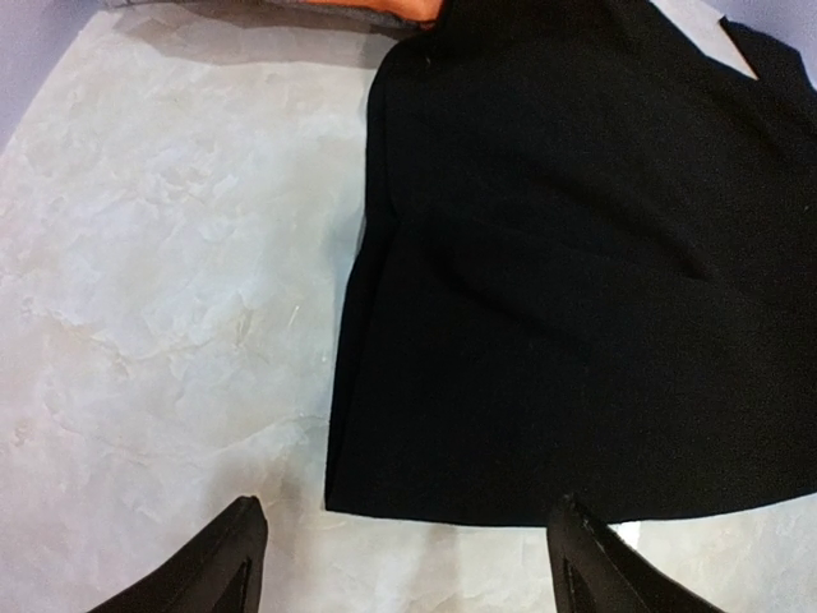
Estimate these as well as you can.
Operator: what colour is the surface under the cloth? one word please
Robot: cream
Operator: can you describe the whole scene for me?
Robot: a large piece of black cloth is spread over a light, marble-patterned surface, taking up much of the middle and right of the view. something orange and grey peeks in at the top edge. two dark gripper fingertips poke in from the bottom.
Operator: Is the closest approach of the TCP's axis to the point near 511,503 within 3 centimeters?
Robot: no
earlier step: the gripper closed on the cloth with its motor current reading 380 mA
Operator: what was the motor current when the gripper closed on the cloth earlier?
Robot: 380 mA
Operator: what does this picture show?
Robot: a piece of black fabric lies partly folded on a pale marbled surface, with two dark gripper fingers at the bottom edge.
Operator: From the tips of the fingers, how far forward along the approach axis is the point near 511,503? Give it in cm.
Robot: 4.8
